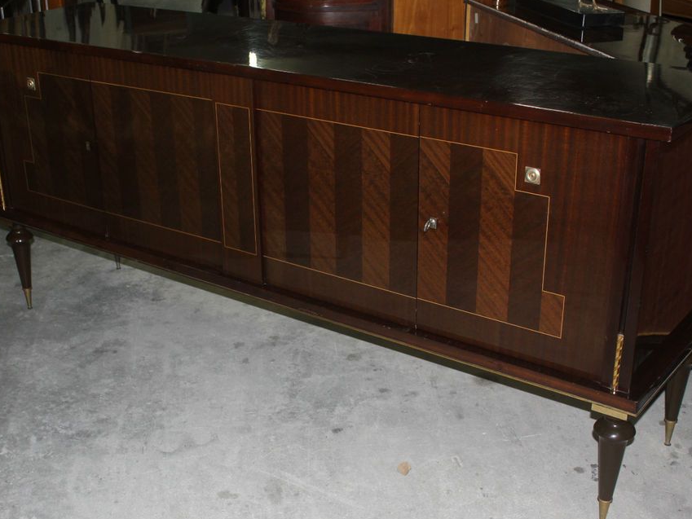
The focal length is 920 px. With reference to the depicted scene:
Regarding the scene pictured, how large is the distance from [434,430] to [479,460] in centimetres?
17

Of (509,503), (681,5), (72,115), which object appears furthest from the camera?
(681,5)

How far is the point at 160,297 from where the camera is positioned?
3106mm

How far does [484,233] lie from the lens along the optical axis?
1890 mm

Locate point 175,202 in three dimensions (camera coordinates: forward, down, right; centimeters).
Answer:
(244, -15, -45)

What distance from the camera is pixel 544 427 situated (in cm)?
240

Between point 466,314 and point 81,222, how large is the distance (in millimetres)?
1275

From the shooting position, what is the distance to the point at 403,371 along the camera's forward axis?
2.66 meters

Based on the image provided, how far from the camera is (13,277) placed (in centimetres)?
325

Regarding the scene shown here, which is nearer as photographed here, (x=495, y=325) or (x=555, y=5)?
(x=495, y=325)

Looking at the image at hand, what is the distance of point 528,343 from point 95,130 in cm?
133

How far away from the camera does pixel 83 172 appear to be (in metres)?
2.61

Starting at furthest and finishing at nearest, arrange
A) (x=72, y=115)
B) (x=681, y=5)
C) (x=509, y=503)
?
(x=681, y=5) → (x=72, y=115) → (x=509, y=503)

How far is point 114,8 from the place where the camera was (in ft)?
9.55

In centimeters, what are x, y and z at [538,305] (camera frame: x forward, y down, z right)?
(187, 9, 39)

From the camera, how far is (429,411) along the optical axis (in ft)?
8.11

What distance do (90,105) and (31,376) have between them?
799mm

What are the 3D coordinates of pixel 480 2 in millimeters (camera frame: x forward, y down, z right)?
(3446, -965, 504)

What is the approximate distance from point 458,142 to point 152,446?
1.12 meters

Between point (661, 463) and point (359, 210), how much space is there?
3.21ft

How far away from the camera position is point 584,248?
176 cm

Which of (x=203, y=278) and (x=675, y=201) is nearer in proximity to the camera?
(x=675, y=201)
